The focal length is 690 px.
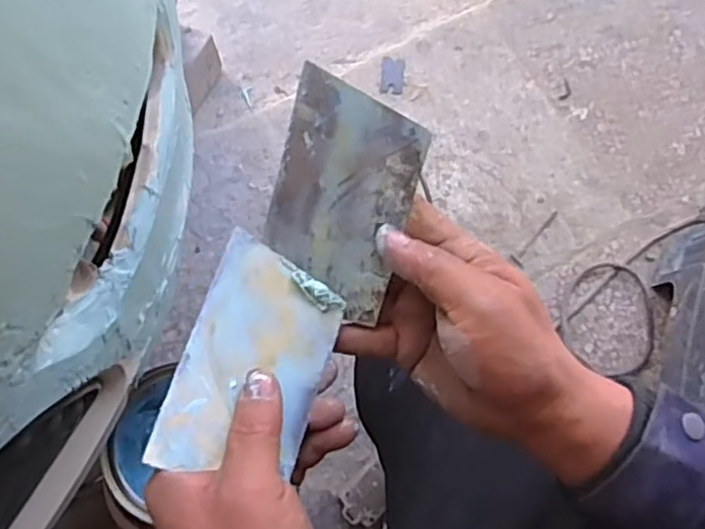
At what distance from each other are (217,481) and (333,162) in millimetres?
173

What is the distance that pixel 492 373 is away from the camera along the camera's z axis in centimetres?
35.2

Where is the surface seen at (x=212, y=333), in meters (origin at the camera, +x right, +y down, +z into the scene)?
(-0.074, 0.037, 0.365)

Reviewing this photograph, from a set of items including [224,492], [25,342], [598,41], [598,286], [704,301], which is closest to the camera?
[224,492]

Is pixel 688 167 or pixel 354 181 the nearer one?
pixel 354 181

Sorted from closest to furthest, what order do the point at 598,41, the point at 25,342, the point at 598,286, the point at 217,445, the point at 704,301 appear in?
the point at 217,445 < the point at 25,342 < the point at 704,301 < the point at 598,286 < the point at 598,41

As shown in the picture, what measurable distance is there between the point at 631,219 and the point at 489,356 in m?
0.68

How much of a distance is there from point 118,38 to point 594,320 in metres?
0.70

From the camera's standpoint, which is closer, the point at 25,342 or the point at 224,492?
the point at 224,492

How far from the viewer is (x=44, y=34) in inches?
13.27

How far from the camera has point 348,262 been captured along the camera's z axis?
0.39 meters

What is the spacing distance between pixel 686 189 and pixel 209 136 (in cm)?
66.4

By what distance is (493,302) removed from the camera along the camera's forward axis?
1.124 feet

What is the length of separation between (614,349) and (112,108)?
709 mm

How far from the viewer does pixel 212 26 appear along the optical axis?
990 millimetres

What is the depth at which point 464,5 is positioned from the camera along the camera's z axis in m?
1.03

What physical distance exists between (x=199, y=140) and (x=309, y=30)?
0.758ft

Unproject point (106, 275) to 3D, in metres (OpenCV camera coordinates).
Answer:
(-0.169, 0.007, 0.473)

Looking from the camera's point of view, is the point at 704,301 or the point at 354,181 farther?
the point at 704,301

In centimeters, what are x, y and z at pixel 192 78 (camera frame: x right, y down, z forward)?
(-21.6, -25.1, 92.9)

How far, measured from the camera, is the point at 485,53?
1.00 meters

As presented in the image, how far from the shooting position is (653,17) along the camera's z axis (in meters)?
1.03

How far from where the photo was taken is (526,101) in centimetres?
98.2
